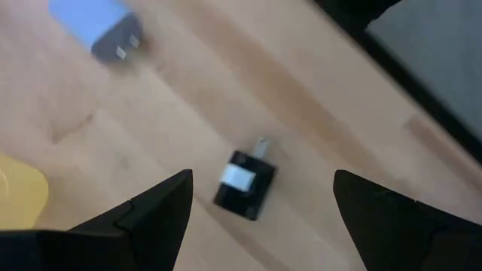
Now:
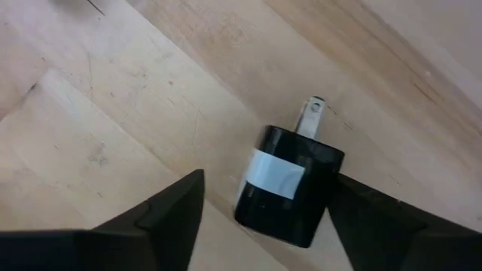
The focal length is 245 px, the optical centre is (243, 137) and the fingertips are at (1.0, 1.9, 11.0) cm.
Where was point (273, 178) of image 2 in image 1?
[236, 179]
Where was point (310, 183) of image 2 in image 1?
[258, 182]
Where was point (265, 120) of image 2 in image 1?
[234, 147]
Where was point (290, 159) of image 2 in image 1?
[248, 168]
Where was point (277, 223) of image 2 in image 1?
[238, 205]
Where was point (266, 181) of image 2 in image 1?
[232, 181]
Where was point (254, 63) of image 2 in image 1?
[228, 112]
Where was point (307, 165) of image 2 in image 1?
[257, 172]
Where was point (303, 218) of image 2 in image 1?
[253, 203]
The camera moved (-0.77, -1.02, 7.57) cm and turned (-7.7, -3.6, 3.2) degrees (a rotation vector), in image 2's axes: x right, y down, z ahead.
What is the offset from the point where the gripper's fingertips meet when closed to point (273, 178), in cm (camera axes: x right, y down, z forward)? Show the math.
Match in image 1: (236, 179)
Lens distortion: small
Corrected for the turn = (236, 179) rotated by (7.7, 3.6, -3.2) degrees = (253, 146)
Shift in y = 146 - 178 = -32 px
Pixels from centre = 146 - 137 = 9 px
Depth = (focal length * move down - pixels from centre * move ahead) / shift = (245 * (-1.02) - 9 * 7.57) / (-32) = (-249.9 - 68.13) / (-32) = -318.03 / (-32) = 9.9 cm
Right of the camera = (x - centre x) * depth / focal length = (273 - 243) * 9.9 / 245 = 1.2 cm
Down from the camera = (y - centre y) * depth / focal length = (178 - 137) * 9.9 / 245 = 1.7 cm
From the fingertips = (right, down, depth) - fingertips = (1.2, 1.7, 9.9) - (1.0, 1.9, 11.0) = (0.2, -0.2, -1.1) cm
Between the fingers? yes
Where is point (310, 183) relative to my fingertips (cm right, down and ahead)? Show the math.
Match in image 1: (258, 182)
Lens distortion: small
Corrected for the turn = (258, 182) rotated by (7.7, 3.6, -3.2) degrees = (275, 147)
Shift in y = 147 - 183 = -36 px
Pixels from centre = 147 - 137 = 10 px
Depth = (focal length * move down - pixels from centre * move ahead) / shift = (245 * (-1.02) - 10 * 7.57) / (-36) = (-249.9 - 75.7) / (-36) = -325.6 / (-36) = 9.0 cm
Right of the camera = (x - centre x) * depth / focal length = (310 - 243) * 9.0 / 245 = 2.5 cm
Down from the camera = (y - centre y) * depth / focal length = (183 - 137) * 9.0 / 245 = 1.7 cm
From the fingertips = (right, down, depth) - fingertips = (2.5, 1.7, 9.0) - (1.0, 1.9, 11.0) = (1.5, -0.2, -2.0) cm
Between the fingers? yes
